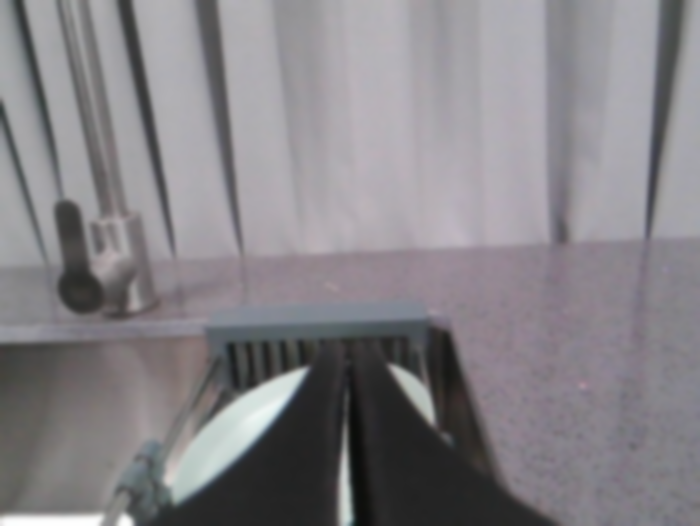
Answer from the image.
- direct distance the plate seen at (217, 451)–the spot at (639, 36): 55.9 cm.
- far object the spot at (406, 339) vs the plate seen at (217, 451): The spot at (406, 339).
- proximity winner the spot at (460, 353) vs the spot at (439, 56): The spot at (460, 353).
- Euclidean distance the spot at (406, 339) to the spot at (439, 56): 31.4 cm.
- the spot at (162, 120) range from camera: 60.1 cm.
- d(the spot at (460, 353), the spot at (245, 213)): 33.1 cm.
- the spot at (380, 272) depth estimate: 57.5 cm.
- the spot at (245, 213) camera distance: 63.6 cm.
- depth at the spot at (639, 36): 55.2 cm.
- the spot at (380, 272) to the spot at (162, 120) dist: 29.5 cm.
